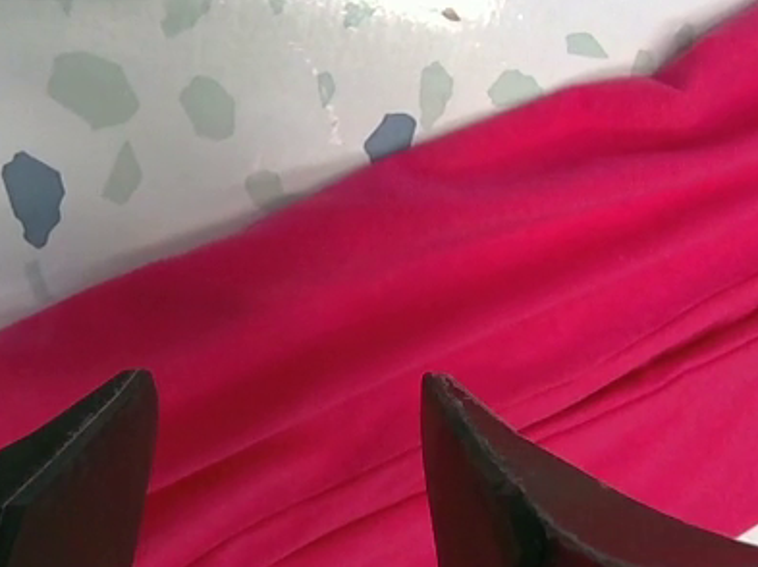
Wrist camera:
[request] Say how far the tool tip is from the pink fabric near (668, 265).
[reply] 149 mm
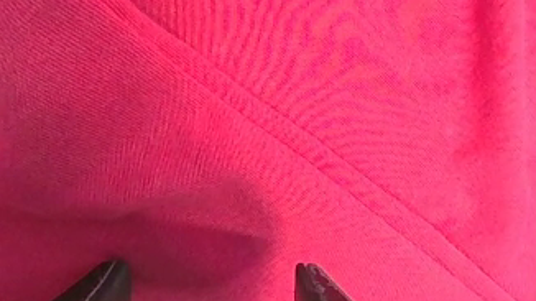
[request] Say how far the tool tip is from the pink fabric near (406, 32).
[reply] 78 mm
